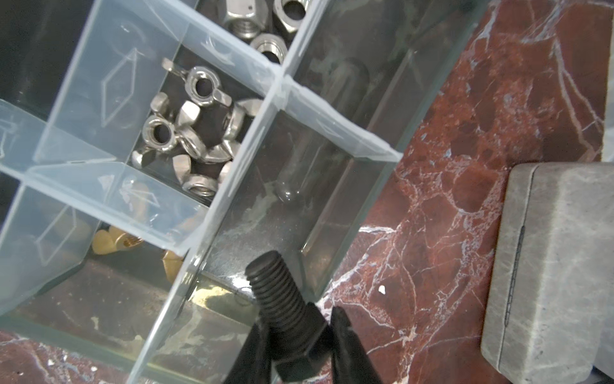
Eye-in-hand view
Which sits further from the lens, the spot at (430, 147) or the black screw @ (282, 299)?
The spot at (430, 147).
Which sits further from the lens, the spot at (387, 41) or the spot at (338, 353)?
The spot at (387, 41).
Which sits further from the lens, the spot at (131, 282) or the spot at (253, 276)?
The spot at (131, 282).
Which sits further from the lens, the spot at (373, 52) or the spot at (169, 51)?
The spot at (373, 52).
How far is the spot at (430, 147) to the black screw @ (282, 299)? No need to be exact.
Roughly 15 cm.
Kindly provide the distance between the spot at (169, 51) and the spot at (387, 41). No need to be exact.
Roughly 13 cm.
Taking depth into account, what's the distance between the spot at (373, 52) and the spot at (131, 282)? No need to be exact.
Roughly 22 cm.
